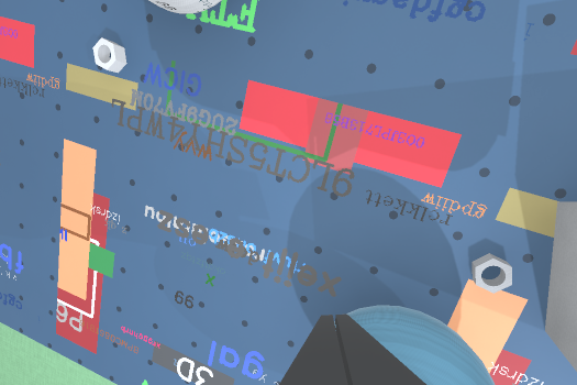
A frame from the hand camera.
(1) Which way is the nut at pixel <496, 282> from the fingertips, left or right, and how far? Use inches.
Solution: Approximately 2.7 inches to the right.
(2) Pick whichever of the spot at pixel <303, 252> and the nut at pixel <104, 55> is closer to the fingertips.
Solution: Nearer: the spot at pixel <303, 252>
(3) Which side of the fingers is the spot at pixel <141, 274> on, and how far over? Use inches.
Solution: Approximately 4.1 inches to the left.
